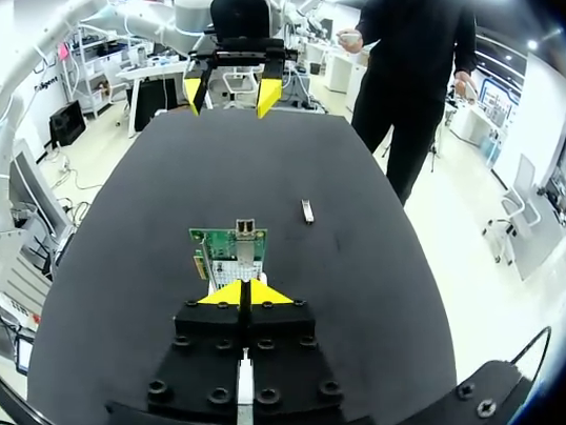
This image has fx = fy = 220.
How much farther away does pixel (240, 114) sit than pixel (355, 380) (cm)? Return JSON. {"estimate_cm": 44.7}
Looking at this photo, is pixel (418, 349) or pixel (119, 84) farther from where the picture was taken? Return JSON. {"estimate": "pixel (119, 84)"}
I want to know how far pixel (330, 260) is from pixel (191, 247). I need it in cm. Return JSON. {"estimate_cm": 21.6}
